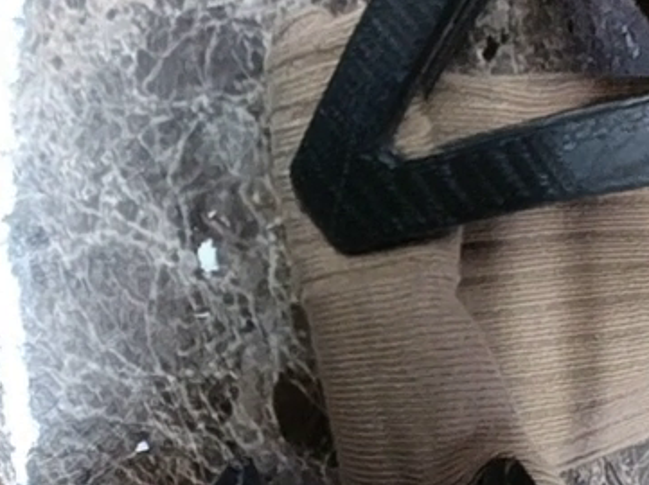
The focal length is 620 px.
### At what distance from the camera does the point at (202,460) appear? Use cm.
About 10 cm.

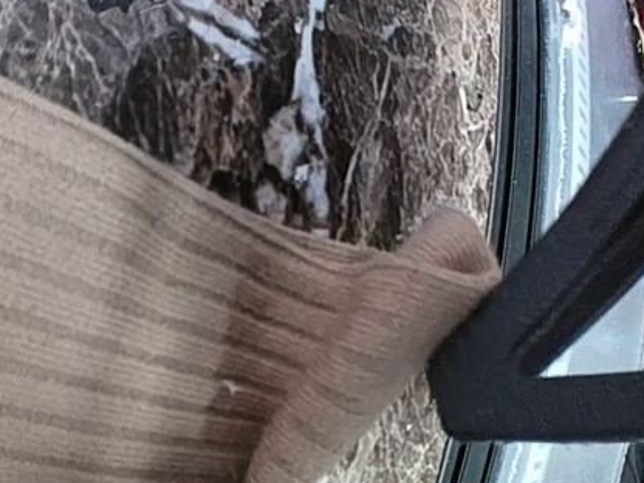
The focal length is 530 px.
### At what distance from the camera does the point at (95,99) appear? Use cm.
About 7 cm.

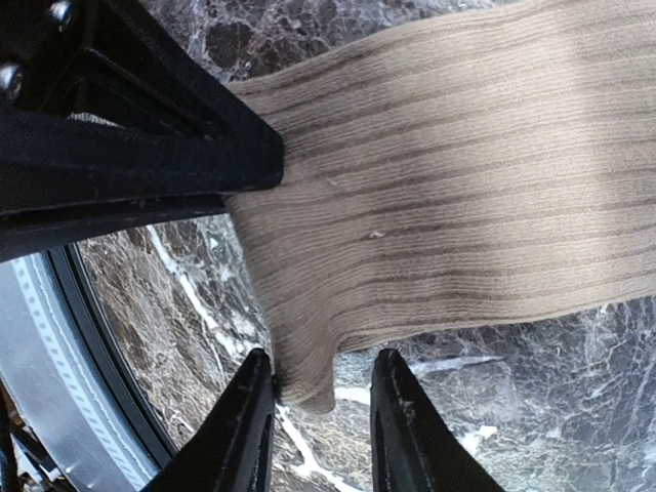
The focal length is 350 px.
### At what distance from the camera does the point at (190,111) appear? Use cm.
About 7 cm.

